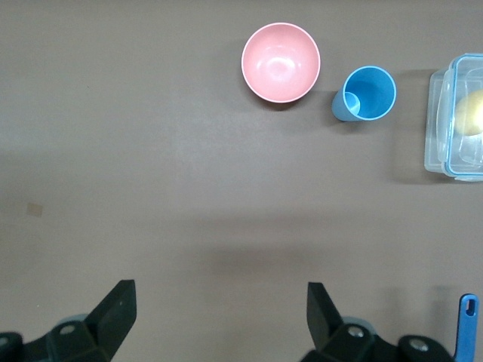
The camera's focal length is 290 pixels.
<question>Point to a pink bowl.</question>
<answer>(281, 62)</answer>
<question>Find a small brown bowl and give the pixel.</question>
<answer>No small brown bowl visible</answer>
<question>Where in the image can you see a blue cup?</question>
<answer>(366, 93)</answer>
